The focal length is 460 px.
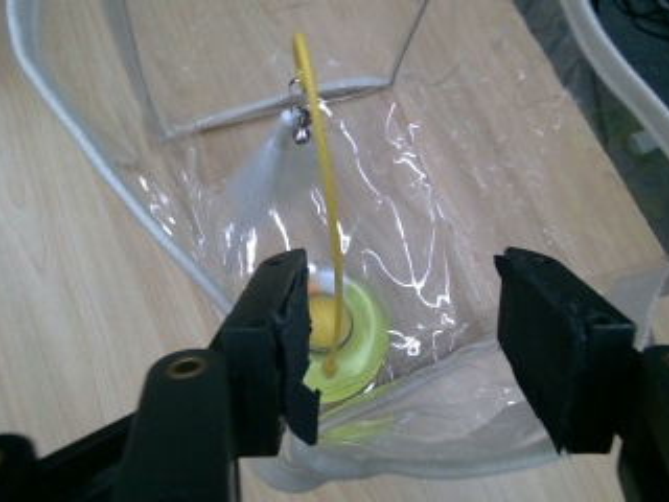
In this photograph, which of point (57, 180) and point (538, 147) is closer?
point (57, 180)

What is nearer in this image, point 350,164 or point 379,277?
point 379,277

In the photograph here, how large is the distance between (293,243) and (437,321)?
0.124 metres

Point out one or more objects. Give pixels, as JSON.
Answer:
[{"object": "clear bag", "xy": [469, 178]}]

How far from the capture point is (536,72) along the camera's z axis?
1.402 feet

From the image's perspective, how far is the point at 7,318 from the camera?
297 millimetres

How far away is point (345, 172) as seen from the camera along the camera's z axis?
1.191ft

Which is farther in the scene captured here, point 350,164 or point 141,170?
point 350,164

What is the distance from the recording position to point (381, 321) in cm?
33.1

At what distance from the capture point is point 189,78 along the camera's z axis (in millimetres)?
364

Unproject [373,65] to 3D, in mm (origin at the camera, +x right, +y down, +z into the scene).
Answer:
(35, -162, 396)

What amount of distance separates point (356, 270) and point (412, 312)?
53 mm

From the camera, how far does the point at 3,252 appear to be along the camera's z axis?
0.308 m

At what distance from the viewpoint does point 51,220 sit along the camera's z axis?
1.044ft

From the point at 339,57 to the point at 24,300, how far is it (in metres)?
0.297

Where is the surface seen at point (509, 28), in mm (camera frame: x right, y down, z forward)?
(173, -221, 437)

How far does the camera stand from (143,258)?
32.1cm

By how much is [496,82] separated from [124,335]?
1.229ft
